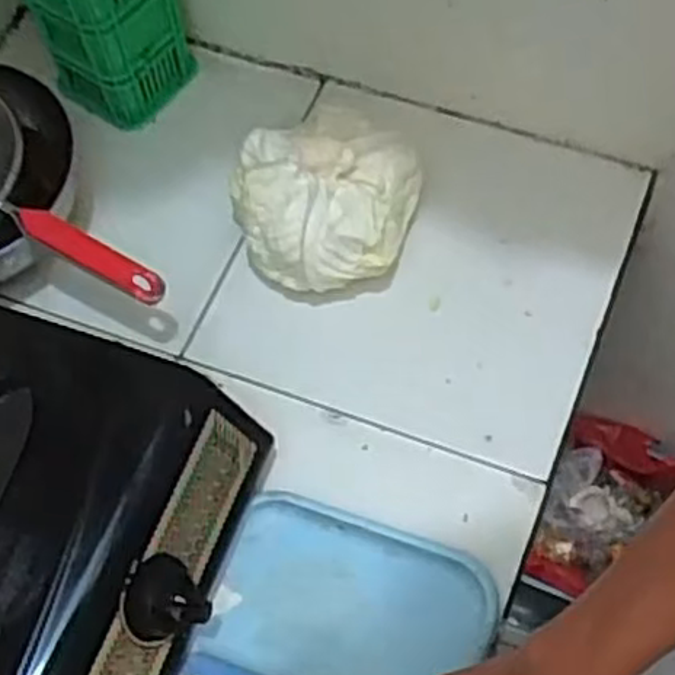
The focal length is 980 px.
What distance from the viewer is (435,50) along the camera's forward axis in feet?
2.75

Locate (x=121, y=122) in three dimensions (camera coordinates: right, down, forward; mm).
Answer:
(-190, -186, 891)

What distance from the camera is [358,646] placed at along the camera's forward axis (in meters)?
0.65

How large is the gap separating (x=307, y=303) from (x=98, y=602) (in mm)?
305

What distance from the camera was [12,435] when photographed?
2.015 ft

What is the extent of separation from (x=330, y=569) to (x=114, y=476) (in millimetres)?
168

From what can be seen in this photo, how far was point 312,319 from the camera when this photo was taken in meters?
0.79

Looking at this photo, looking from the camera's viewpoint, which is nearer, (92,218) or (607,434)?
(92,218)

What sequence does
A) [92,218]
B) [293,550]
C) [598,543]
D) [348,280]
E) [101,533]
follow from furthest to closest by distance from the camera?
[598,543], [92,218], [348,280], [293,550], [101,533]

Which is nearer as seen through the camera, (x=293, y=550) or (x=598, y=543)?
(x=293, y=550)

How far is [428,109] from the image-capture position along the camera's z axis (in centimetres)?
89.3

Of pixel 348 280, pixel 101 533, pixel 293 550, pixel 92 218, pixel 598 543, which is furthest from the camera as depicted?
pixel 598 543

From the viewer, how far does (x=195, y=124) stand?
35.69 inches

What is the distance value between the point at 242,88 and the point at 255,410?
13.06 inches

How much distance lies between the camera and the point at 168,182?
87.2 centimetres

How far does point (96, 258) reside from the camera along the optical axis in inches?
28.58

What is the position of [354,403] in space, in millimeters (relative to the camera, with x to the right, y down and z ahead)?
(13, 52, 754)

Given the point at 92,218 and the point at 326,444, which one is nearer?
the point at 326,444

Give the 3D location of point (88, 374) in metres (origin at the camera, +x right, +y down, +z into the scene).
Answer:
(-0.161, 0.025, 0.637)

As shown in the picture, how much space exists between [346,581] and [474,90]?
0.44 metres

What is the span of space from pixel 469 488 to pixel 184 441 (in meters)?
0.22

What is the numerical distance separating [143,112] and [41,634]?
49.9 cm

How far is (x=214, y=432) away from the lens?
0.65 m
